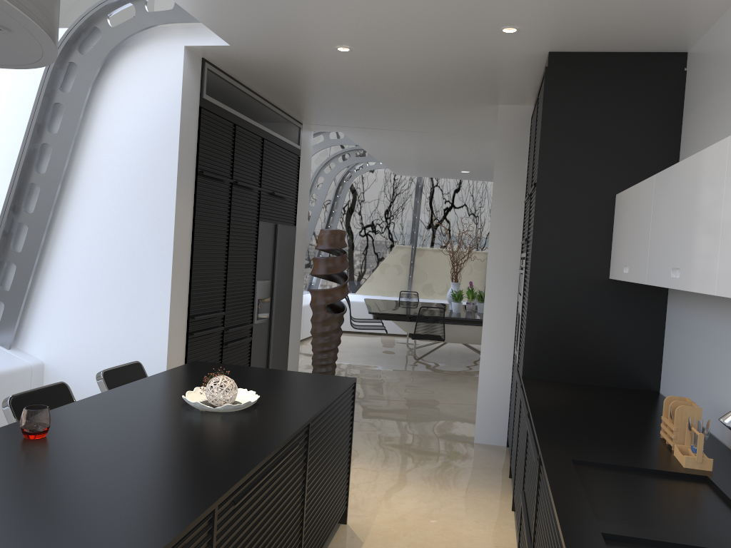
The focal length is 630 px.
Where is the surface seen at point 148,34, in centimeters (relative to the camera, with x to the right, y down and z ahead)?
(-150, -165, 437)

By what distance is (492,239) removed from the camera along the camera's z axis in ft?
17.7

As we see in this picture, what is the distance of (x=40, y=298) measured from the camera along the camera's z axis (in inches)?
181

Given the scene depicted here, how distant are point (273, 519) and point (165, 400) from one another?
0.84 m

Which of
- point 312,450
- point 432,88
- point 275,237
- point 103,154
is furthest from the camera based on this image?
point 275,237

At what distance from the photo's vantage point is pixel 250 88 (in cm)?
538

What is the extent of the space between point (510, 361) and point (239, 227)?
257cm

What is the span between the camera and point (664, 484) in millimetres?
2227

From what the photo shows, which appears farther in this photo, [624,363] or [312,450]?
[624,363]

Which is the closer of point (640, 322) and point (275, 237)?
point (640, 322)

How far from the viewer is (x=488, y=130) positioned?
6484mm

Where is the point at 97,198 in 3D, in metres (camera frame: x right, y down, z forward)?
(-1.90, -0.53, 4.48)

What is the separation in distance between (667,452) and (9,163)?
14.3 feet

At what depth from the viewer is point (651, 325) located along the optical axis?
3.84 meters

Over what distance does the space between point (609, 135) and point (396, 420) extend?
131 inches

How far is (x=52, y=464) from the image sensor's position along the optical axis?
1988 millimetres

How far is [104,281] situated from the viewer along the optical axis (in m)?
4.48

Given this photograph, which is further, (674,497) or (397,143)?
(397,143)

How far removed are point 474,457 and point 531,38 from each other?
124 inches

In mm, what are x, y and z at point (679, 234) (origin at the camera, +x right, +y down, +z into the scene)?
(1235, -156, 2491)

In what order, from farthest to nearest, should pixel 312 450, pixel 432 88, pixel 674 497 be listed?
pixel 432 88, pixel 312 450, pixel 674 497

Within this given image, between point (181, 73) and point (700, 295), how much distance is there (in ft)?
11.4

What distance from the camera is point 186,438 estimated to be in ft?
7.66
